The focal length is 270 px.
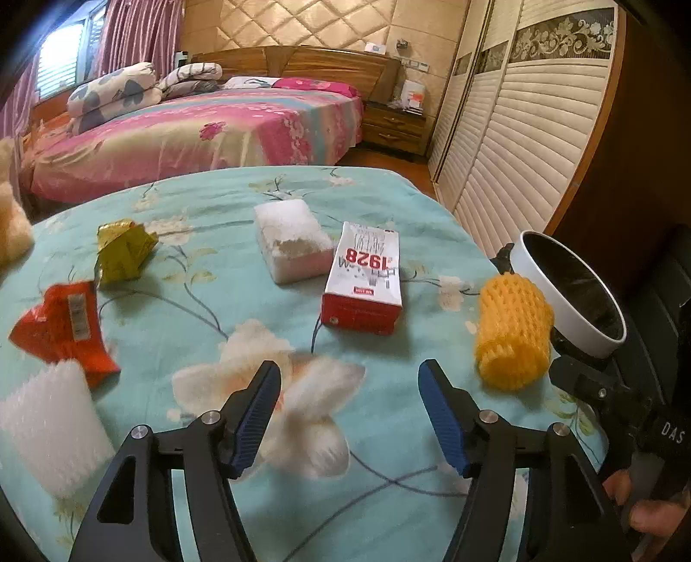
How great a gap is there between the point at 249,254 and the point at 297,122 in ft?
2.36

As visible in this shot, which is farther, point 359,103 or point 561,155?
point 359,103

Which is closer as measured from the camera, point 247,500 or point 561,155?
point 247,500

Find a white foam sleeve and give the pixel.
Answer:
(48, 427)

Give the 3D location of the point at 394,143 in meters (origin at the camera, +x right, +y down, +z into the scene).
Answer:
(0.360, -1.201, 1.861)

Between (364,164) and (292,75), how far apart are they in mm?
1065

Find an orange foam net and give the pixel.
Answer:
(511, 333)

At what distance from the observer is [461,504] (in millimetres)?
101

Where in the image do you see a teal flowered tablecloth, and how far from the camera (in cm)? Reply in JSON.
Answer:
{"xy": [242, 311], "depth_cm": 16.5}

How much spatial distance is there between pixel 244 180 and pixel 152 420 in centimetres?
28.0

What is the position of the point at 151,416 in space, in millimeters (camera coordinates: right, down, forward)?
(-105, 64, 105)

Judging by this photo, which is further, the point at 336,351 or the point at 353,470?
the point at 336,351

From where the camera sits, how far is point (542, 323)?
0.15 metres

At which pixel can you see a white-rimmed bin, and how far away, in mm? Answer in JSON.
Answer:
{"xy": [570, 294], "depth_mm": 306}

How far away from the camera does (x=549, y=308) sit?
16.1 centimetres

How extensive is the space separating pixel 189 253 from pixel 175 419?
0.14 meters

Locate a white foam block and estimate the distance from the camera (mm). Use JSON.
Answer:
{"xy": [290, 238], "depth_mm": 190}

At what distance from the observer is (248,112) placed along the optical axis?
568 millimetres

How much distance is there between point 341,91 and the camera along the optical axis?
4.785 ft

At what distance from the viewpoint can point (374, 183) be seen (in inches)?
13.15

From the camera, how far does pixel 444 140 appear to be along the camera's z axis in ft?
5.17

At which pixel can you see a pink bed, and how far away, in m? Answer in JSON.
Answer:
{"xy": [189, 129], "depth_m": 0.478}

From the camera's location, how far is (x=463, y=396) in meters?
0.09
